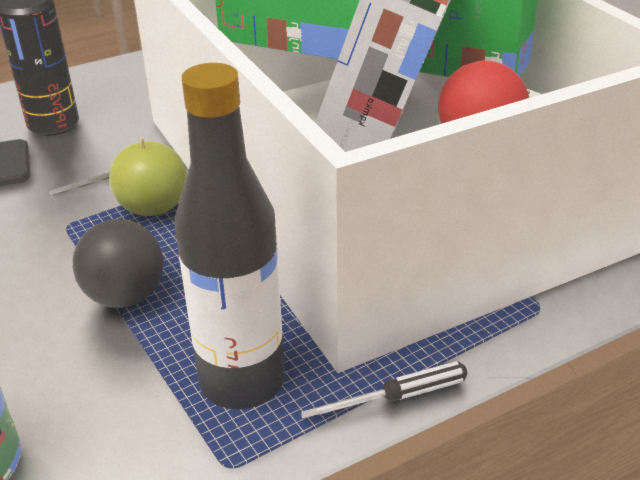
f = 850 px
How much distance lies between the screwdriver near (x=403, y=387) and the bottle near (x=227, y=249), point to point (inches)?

6.4 inches

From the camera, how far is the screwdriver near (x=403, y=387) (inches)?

22.1 inches

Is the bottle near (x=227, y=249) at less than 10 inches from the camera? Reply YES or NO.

NO

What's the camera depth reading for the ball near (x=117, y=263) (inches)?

23.8 inches

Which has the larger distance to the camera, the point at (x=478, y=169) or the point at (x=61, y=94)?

The point at (x=61, y=94)

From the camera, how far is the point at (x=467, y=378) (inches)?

23.2 inches

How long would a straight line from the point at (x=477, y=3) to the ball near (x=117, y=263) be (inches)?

13.4 inches

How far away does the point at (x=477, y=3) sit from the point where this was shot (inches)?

26.1 inches

